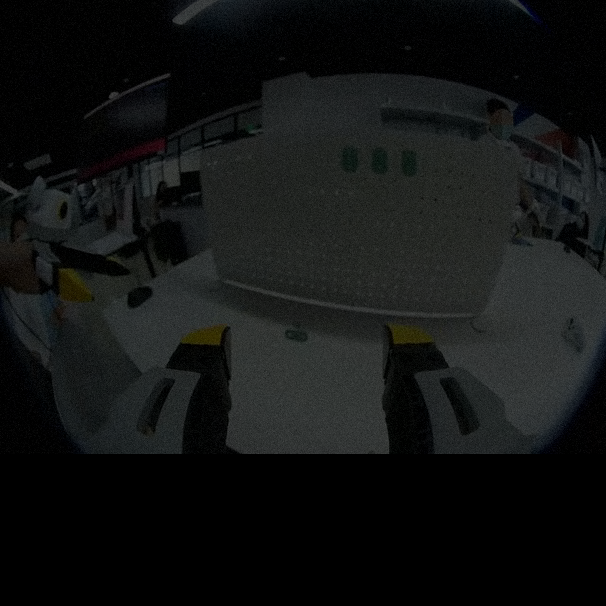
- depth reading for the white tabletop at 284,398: 22.0 cm
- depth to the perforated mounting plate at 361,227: 35.8 cm
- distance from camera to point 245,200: 42.5 cm
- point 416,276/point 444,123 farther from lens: point 444,123
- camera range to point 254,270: 48.2 cm
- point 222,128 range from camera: 373.1 cm
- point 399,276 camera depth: 36.1 cm
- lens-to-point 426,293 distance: 34.9 cm
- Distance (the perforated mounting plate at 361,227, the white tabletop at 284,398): 31.8 cm
